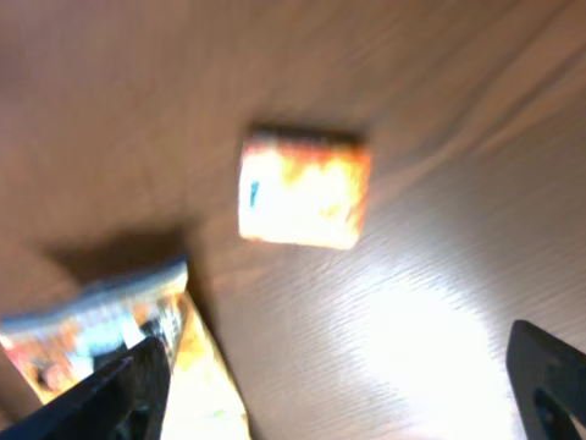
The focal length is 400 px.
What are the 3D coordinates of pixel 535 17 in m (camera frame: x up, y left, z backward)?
(0.109, -0.131, -0.201)

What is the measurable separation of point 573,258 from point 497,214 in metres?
0.06

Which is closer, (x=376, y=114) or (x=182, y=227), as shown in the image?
(x=376, y=114)

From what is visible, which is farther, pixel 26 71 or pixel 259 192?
pixel 26 71

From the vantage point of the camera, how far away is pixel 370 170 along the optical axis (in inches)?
9.62

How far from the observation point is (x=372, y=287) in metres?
0.27

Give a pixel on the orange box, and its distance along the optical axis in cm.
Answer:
[303,185], 22.5 cm

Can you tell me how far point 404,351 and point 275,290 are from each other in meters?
0.10

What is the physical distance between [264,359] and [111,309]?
114mm

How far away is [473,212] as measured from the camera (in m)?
0.24

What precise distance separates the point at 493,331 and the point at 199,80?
0.25 metres

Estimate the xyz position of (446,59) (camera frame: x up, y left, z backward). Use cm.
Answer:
(9.1, -8.7, -21.7)

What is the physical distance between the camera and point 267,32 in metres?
0.23

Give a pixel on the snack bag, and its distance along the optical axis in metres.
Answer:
(123, 330), 0.247 metres

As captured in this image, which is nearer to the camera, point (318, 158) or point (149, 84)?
point (318, 158)

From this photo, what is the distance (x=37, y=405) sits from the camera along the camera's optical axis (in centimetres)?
36.6

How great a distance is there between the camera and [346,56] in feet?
0.75

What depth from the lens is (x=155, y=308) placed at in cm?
24.7

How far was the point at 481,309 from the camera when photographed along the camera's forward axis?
9.96 inches
